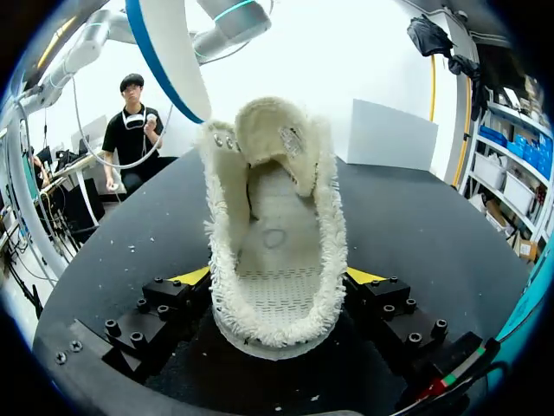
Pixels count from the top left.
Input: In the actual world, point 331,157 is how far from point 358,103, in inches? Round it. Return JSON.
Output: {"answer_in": 12}
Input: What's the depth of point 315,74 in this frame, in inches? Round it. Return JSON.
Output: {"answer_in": 42}
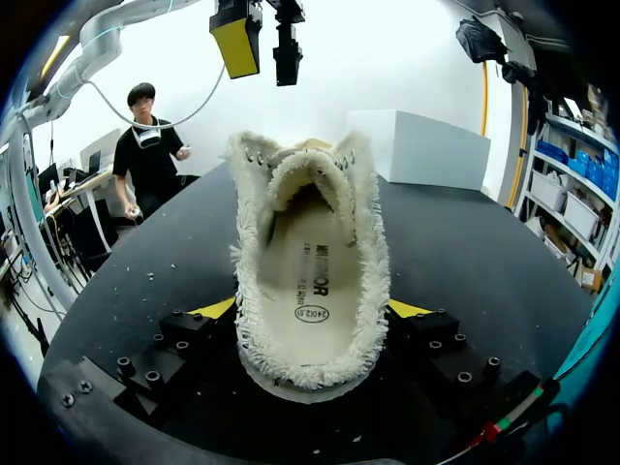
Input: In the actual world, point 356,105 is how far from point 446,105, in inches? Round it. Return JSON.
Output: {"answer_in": 33}
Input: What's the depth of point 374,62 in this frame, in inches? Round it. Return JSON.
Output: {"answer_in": 43}
